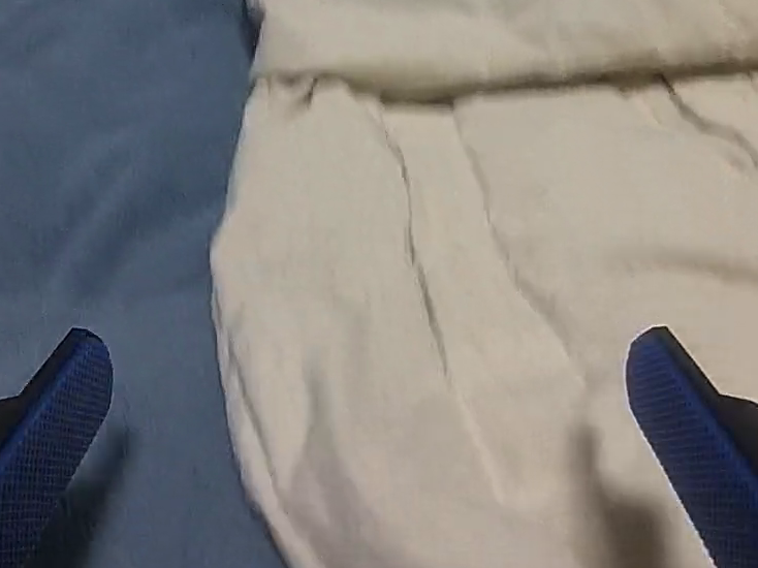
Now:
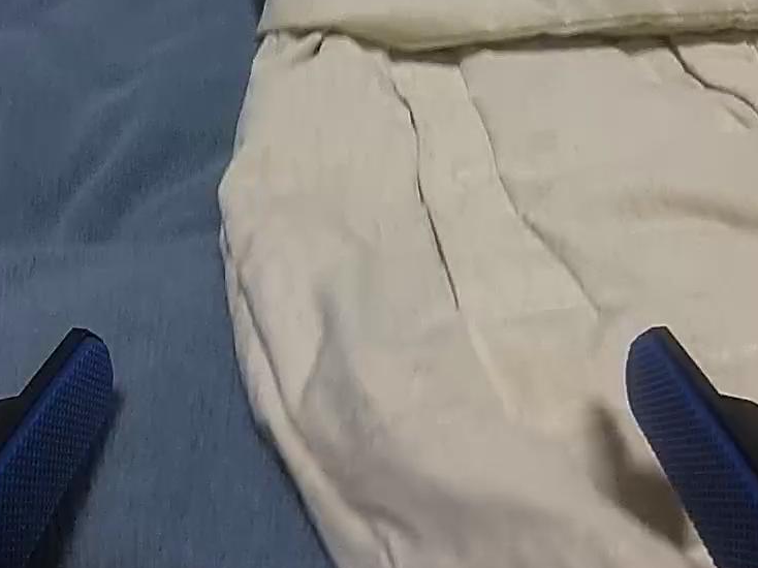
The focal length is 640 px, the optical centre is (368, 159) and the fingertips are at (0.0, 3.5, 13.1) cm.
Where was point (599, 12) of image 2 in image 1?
[593, 53]
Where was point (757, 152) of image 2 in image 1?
[750, 198]
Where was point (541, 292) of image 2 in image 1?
[530, 357]
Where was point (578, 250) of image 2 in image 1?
[568, 310]
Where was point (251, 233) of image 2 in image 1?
[240, 302]
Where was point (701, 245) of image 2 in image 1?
[692, 300]
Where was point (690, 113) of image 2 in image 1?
[684, 157]
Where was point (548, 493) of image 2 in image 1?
out of view
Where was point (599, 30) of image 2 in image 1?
[593, 71]
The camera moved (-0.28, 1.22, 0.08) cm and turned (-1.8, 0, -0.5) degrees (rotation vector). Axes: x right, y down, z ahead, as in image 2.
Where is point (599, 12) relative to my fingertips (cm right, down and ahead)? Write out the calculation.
In image 1: (593, 53)
Lens distortion: too large to triangulate
Depth by eye ≈ 30.0 cm
Right of the camera ≈ 11.6 cm
Down from the camera ≈ -7.4 cm
Offset = (right, down, depth) - fingertips = (11.6, -7.4, 30.0) - (0.0, 3.5, 13.1) = (11.6, -10.9, 16.9) cm
Would closing now pinch that exact spot? no
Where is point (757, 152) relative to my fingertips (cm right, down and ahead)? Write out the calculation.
In image 1: (750, 198)
Lens distortion: too large to triangulate
Depth by eye ≈ 21.0 cm
Right of the camera ≈ 14.7 cm
Down from the camera ≈ -0.3 cm
Offset = (right, down, depth) - fingertips = (14.7, -0.3, 21.0) - (0.0, 3.5, 13.1) = (14.7, -3.8, 7.9) cm
Would closing now pinch that exact spot? no
